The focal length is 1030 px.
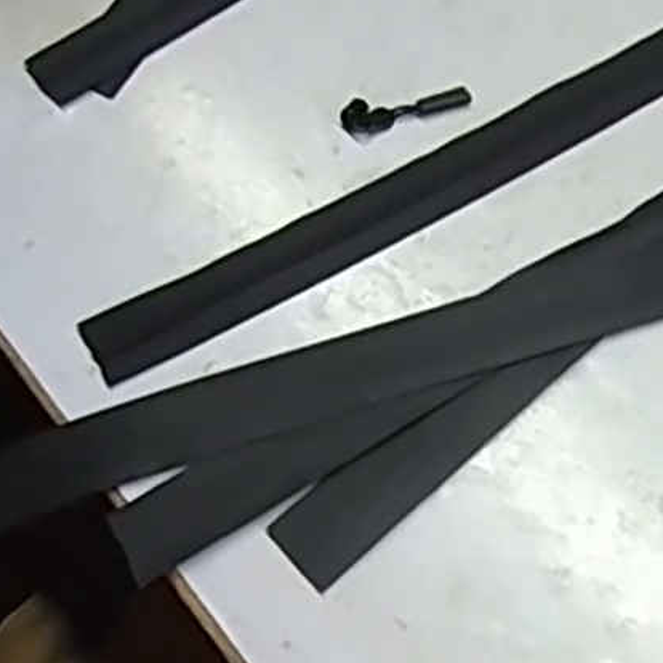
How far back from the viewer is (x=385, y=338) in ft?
1.338

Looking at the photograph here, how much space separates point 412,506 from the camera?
1.261 feet

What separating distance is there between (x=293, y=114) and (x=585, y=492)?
0.666ft

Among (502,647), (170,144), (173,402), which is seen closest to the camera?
(502,647)

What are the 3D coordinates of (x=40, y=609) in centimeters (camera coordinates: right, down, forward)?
(-13.7, 13.1, 51.3)

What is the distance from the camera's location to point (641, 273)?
41.7cm

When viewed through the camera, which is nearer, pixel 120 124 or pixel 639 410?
pixel 639 410

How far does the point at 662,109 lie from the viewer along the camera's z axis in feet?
1.473

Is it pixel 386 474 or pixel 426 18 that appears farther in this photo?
pixel 426 18

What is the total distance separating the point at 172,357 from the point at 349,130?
0.126m

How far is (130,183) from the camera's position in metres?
0.442

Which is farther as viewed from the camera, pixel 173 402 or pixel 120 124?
pixel 120 124

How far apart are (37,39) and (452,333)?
235 mm

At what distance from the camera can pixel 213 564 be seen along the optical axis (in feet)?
1.235

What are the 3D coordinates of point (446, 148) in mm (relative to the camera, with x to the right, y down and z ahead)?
(50, -81, 445)

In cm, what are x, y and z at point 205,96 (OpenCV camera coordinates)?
(-5.6, -10.5, 45.8)

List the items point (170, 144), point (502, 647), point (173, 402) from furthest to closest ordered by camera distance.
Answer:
point (170, 144), point (173, 402), point (502, 647)

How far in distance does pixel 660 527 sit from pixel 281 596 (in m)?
0.141

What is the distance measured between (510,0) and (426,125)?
3.44 inches

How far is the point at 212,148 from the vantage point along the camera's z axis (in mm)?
446

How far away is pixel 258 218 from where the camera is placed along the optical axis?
43.4 cm

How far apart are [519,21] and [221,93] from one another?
14.5 centimetres

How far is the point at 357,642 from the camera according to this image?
370 millimetres
